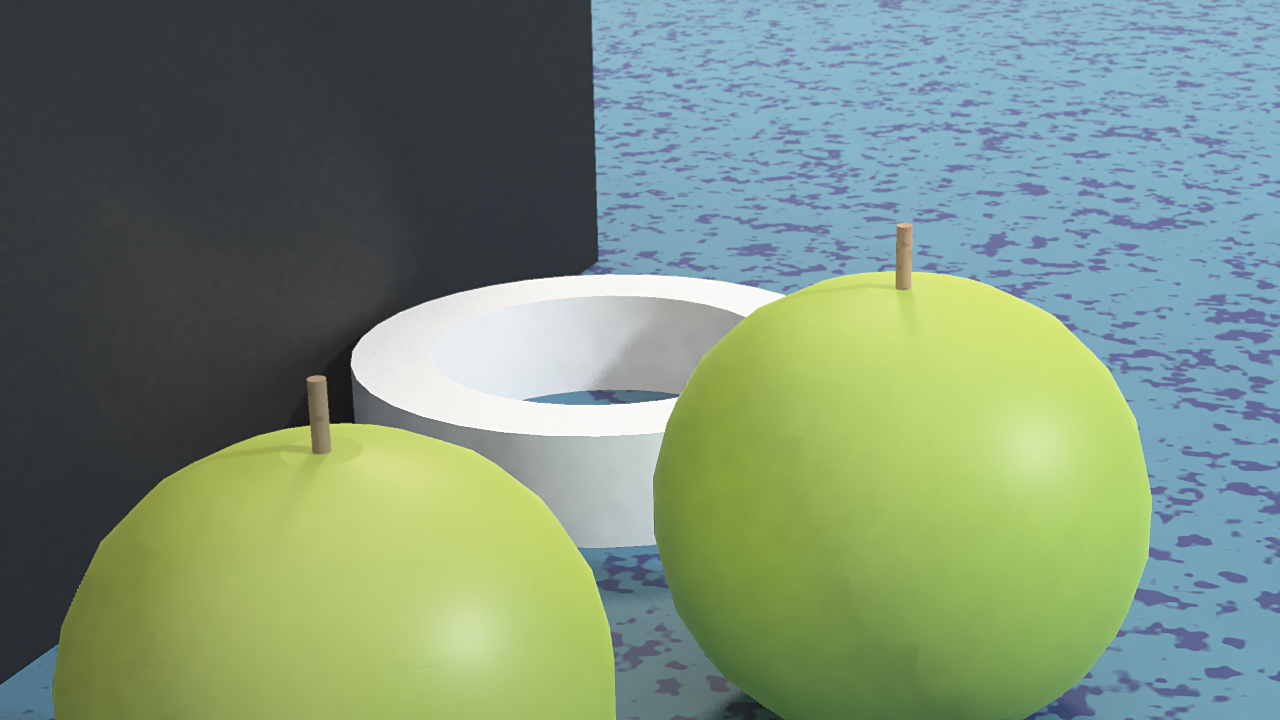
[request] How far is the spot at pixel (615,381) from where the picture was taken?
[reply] 497 mm
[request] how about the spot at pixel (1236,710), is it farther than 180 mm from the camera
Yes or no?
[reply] yes
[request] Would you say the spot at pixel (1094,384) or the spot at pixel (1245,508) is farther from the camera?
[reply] the spot at pixel (1245,508)
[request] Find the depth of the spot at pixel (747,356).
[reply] 316 mm
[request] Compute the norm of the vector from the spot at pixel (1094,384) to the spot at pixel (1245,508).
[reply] 125 mm
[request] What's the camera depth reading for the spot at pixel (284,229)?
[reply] 434 mm
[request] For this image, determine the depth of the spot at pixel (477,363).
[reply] 480 mm
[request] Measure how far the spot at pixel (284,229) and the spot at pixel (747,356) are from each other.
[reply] 153 mm
